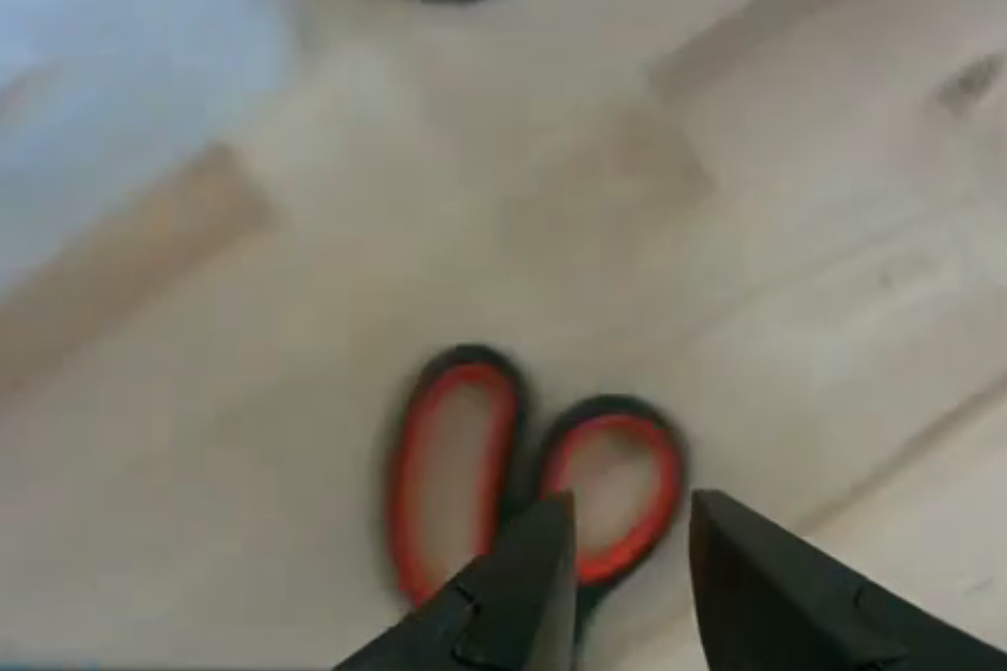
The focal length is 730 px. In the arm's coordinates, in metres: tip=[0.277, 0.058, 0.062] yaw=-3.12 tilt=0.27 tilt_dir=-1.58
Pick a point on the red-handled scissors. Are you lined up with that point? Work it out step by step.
Red-handled scissors: pixel (466, 365)
Going straight down, the gripper lands at: (610, 447)
Error right in the image ≈ -0.036 m
Error up in the image ≈ 0.021 m
Image right, in the arm's axes = (cos(yaw), sin(yaw)) = (cos(-3.12), sin(-3.12)) = (-1.000, -0.022)
Image up, in the arm's axes = (-sin(yaw), cos(yaw)) = (0.022, -1.000)
Move = error right × image right + error up × image up = -0.036 × (-1.000, -0.022) + 0.021 × (0.022, -1.000) = (0.036, -0.020) m
New position = tip + move = (0.277, 0.058) + (0.036, -0.020) = (0.313, 0.038) m
Length of the move = √(0.036² + (-0.020)²) = 0.041 m
Lined up (within 0.02 m)? 0.041 ≥ 0.02, so no
